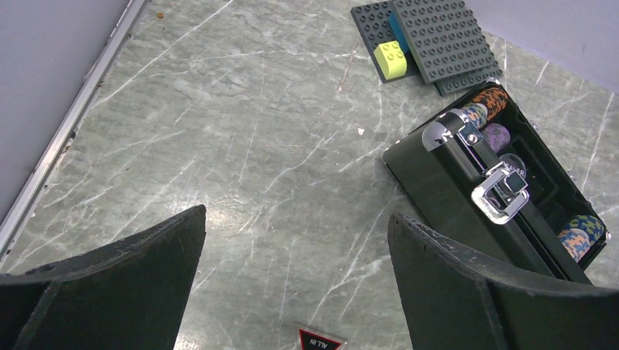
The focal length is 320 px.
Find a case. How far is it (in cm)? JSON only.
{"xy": [499, 211], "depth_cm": 18.5}
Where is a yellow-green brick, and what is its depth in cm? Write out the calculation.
Location: (387, 52)
Endpoints: (383, 43), (399, 75)
Size in the image = sqrt((399 - 383)^2 + (75 - 43)^2) = 36 px
Physical size: about 5.1 cm
Distance from the camera = focal length * physical size / size in the image = 320 * 5.1 / 36 = 45.3 cm
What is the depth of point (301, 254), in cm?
38.8
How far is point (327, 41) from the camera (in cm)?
46.4
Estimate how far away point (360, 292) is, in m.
0.395
